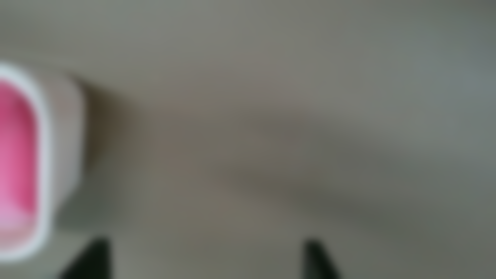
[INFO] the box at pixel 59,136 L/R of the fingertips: left
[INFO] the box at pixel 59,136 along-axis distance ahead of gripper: 22.6 cm
